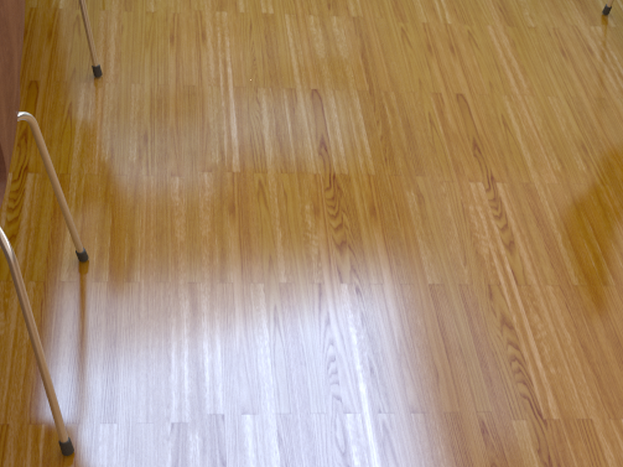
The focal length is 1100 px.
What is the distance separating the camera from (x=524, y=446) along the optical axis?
1.66 metres

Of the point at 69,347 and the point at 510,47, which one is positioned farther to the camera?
the point at 510,47

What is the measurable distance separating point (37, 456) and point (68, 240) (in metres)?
0.46

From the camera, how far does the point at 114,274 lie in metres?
1.91

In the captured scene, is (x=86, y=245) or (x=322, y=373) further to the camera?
(x=86, y=245)

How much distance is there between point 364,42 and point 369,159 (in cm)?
43

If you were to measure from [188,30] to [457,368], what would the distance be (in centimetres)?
112

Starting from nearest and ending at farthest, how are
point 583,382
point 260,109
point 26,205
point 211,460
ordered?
point 211,460 → point 583,382 → point 26,205 → point 260,109

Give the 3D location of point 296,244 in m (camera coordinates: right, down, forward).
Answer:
(-0.03, 0.02, 1.98)

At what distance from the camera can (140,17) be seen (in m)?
2.53

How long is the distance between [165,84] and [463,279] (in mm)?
807

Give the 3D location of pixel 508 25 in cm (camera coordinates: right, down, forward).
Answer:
(47, -49, 258)

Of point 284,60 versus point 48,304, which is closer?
point 48,304

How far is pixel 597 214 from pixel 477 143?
11.9 inches

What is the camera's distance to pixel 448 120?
2284mm

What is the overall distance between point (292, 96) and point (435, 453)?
95 centimetres

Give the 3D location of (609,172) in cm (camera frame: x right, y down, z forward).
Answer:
(60, -12, 217)

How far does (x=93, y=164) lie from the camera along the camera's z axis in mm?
2135

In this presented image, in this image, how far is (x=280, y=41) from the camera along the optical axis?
8.15 ft

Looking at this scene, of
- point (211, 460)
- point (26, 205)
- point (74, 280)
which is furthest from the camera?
point (26, 205)

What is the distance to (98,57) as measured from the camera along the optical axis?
2.41m

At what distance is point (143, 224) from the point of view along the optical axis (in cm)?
201

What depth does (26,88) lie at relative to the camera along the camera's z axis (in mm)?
2311
